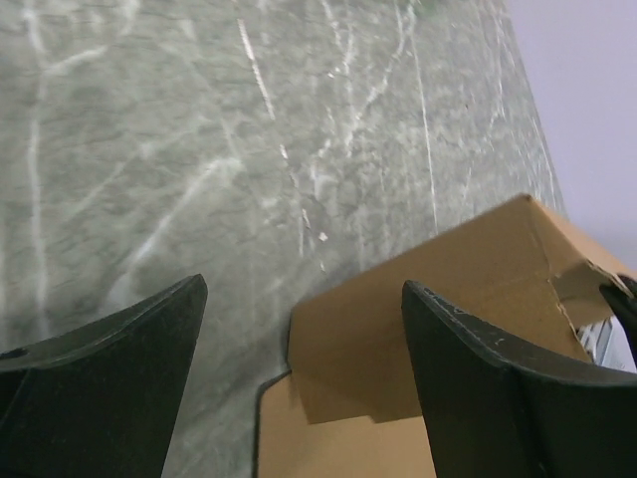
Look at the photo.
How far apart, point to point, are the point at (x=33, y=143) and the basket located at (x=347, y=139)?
Not in view.
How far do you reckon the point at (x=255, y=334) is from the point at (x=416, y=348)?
9.4 cm.
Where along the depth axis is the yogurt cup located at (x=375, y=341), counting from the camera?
Not in this picture.
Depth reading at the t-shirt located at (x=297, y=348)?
Can't see any t-shirt.
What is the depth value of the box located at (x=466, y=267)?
14.6 cm.
